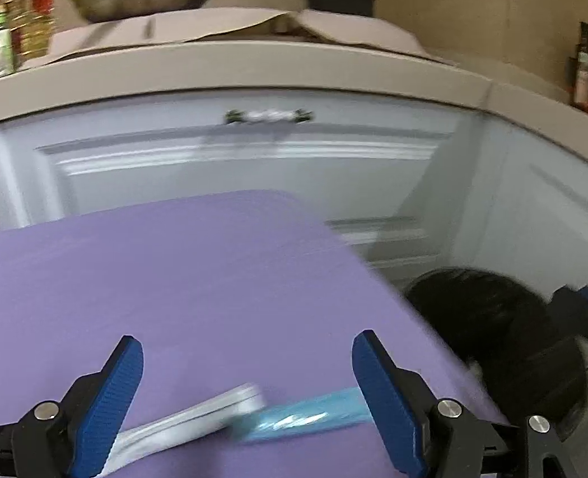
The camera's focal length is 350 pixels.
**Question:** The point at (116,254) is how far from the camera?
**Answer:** 27.7 cm

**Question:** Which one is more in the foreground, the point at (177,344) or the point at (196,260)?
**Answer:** the point at (177,344)

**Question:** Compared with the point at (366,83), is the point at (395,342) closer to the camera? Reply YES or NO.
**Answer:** YES

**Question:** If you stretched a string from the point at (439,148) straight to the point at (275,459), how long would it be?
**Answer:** 57.2 cm

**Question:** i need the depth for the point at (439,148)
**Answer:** 56.8 cm

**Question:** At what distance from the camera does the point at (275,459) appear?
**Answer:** 14.4 cm

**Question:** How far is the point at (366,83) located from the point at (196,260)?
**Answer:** 35.1 cm

